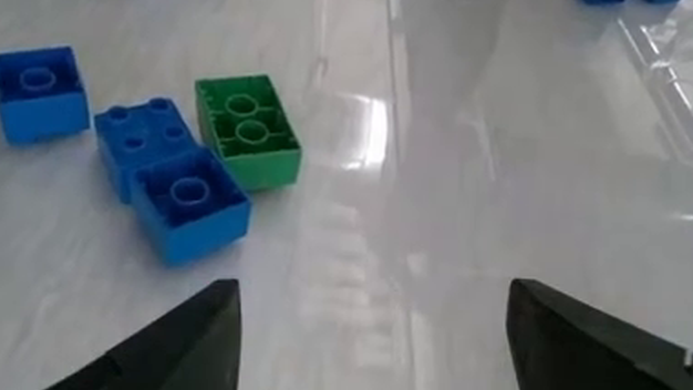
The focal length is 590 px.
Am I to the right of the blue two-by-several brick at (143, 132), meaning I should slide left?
Yes
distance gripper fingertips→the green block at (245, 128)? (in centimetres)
13.8 cm
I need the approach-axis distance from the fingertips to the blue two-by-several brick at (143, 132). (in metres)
0.122 m
